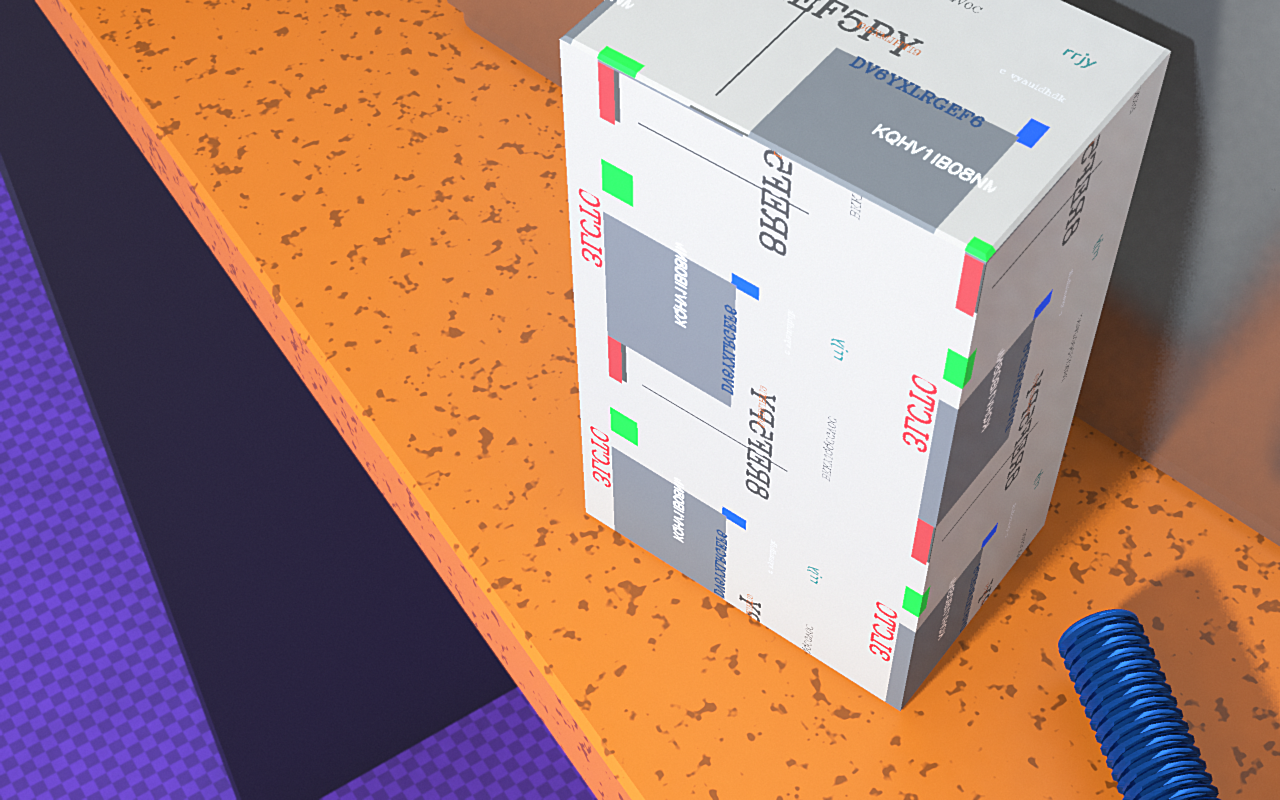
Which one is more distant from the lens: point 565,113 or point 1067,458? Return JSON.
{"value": "point 1067,458"}
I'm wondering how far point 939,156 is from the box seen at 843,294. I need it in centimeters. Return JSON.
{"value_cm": 3.3}
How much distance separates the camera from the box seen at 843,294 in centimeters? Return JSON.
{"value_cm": 36.8}
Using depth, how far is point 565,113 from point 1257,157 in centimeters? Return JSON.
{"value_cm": 13.5}
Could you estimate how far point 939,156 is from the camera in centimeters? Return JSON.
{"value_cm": 35.0}
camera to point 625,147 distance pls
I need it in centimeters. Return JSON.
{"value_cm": 38.1}
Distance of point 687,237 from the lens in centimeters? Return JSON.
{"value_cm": 38.7}
